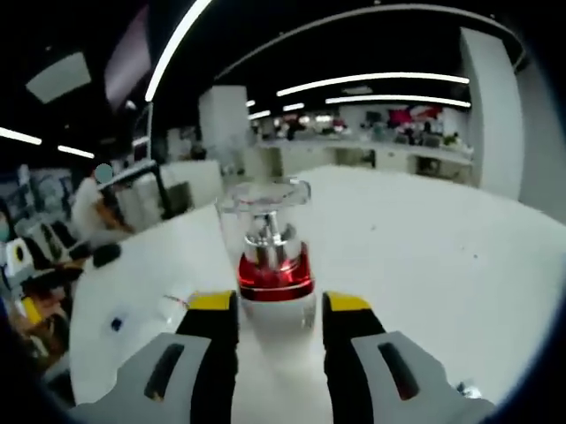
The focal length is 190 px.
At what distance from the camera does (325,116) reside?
165.21 inches

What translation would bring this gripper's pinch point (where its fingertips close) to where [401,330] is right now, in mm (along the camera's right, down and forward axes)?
(118, 73, 13)

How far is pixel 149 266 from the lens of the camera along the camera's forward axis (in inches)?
11.75

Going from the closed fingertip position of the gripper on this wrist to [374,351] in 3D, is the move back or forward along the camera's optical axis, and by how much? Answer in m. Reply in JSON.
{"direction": "back", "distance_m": 0.077}

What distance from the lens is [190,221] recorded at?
486 millimetres

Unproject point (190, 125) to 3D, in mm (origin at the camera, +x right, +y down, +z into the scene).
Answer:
(-2196, -2075, 3828)

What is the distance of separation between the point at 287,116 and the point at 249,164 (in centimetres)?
202.2

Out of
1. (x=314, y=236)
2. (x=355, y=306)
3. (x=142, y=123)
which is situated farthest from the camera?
(x=142, y=123)

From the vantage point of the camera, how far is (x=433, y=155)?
4.773 feet

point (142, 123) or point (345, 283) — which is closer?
point (345, 283)

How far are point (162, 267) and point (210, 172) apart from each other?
6.075 ft

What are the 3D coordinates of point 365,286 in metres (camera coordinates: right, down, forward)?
(0.111, 0.099, 0.216)

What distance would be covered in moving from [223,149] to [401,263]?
3.888 m

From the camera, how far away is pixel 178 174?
1.797m

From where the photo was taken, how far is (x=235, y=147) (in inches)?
146.68

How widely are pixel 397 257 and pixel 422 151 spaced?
2.008 metres

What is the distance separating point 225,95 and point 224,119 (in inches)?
22.78

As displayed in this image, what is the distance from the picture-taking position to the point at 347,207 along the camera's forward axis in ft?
1.509

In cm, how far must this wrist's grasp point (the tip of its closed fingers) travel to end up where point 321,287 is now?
11.9

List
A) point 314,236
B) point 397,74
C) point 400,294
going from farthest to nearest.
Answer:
point 397,74 → point 314,236 → point 400,294

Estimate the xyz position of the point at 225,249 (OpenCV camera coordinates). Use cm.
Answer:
(-10.6, 7.2, 34.3)

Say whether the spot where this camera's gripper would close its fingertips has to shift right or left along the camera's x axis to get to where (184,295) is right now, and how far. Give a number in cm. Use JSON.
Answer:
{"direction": "left", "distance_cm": 13.4}

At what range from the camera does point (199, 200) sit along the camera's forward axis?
194.7cm

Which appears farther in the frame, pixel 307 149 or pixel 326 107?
pixel 326 107

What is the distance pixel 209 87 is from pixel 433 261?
444.0 cm

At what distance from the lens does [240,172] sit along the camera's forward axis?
148.90 inches

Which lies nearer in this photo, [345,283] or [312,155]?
[345,283]
